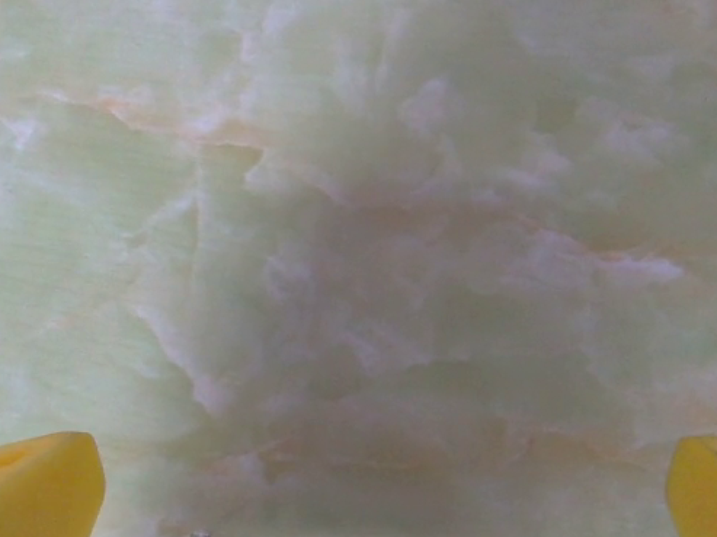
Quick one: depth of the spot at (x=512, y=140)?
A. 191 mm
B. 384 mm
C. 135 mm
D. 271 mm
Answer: C.
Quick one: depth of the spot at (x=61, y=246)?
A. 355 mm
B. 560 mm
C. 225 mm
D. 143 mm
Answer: D.
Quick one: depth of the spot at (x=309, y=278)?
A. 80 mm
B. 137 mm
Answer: B.
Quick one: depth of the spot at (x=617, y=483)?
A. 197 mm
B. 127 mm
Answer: B.
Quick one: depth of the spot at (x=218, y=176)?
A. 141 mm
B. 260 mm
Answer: A.
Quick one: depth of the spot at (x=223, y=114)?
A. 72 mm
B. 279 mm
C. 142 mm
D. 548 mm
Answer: C.
